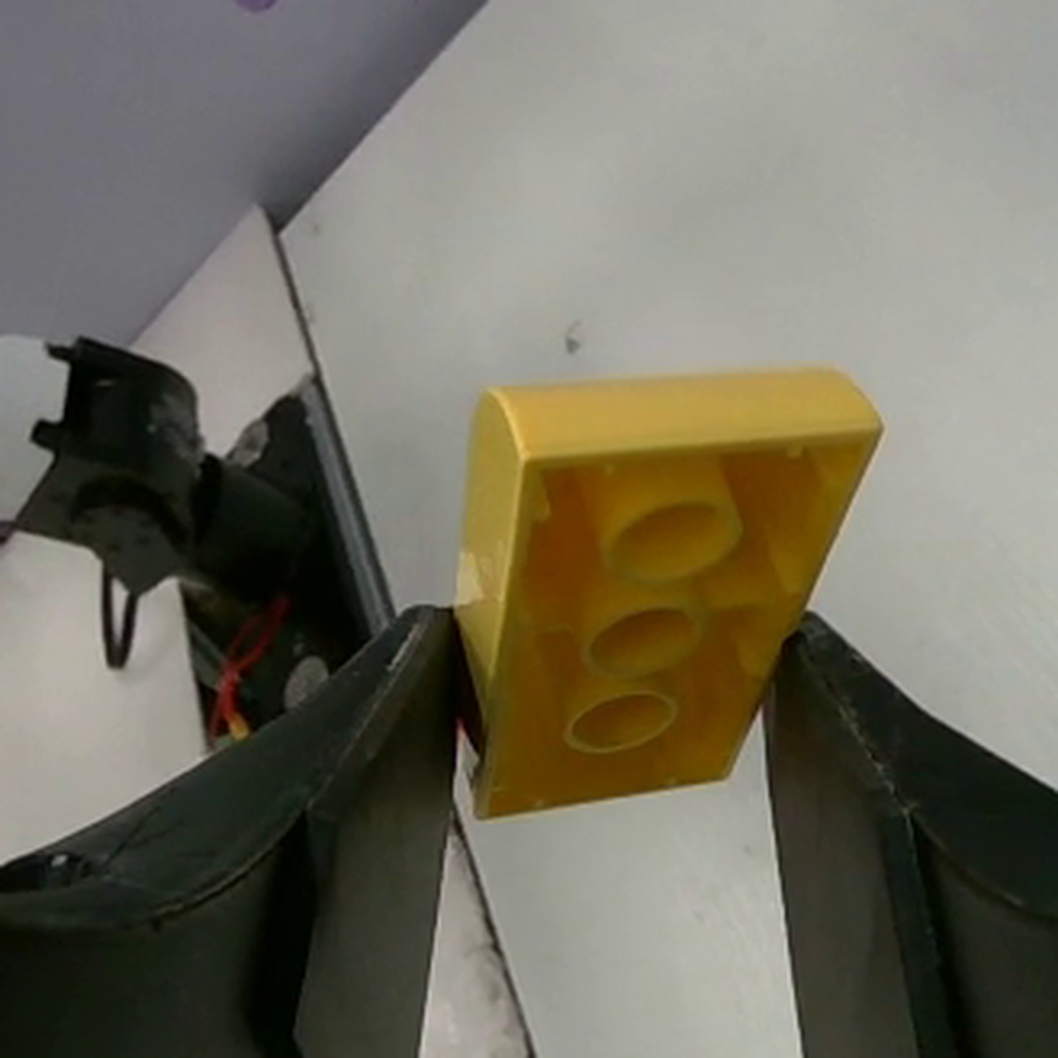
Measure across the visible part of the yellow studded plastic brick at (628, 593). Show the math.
Physical size ≈ 3.6 cm
Edge pixels: (457, 604), (813, 582)
Apparent size = √((813 - 457)² + (604 - 582)²) = 357 px
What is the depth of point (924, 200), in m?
0.48
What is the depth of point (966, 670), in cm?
38.9
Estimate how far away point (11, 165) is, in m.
0.76
